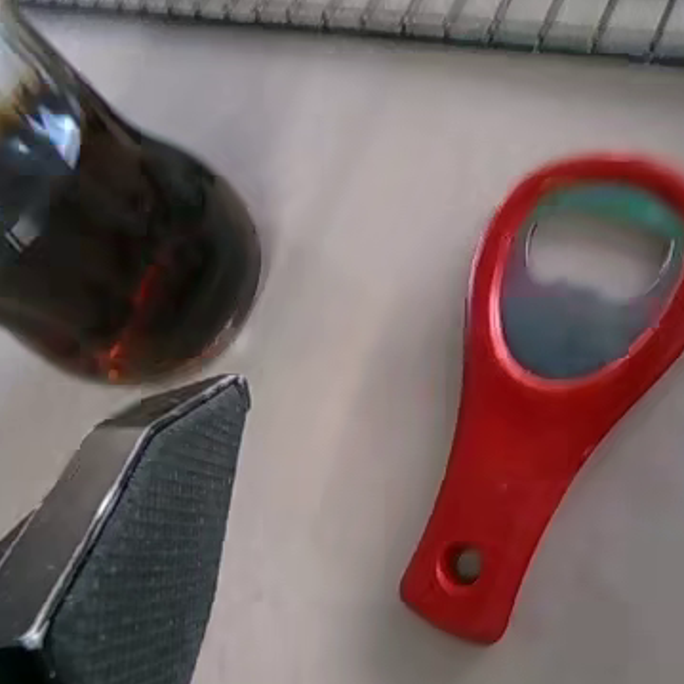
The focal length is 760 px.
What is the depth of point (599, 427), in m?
0.128
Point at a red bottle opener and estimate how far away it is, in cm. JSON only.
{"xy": [557, 357], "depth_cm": 13.7}
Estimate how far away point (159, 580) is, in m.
0.073
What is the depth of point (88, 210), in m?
0.138
